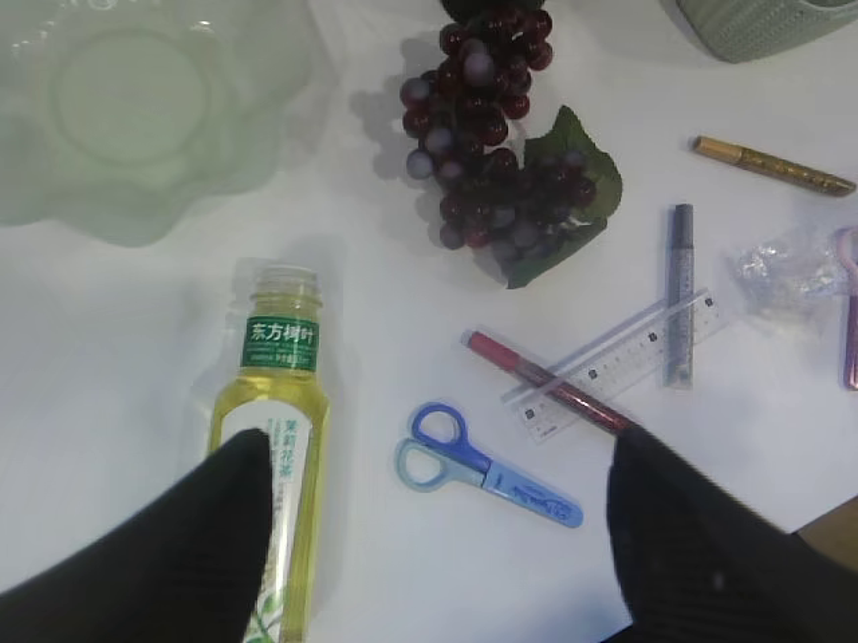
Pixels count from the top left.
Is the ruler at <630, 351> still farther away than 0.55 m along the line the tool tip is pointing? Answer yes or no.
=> No.
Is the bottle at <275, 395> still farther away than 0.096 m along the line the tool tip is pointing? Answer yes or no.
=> Yes.
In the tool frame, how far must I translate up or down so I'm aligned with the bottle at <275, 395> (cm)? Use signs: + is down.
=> +9.6
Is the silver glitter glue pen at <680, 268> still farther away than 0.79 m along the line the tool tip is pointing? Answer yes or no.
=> No.
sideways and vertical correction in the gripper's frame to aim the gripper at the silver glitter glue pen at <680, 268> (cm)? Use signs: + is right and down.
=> [+16.7, +7.1]
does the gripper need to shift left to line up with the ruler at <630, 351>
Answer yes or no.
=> No.
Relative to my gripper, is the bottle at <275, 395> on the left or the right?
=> left
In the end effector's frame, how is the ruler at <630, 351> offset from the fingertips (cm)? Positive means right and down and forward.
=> [+12.8, +11.5, +29.3]
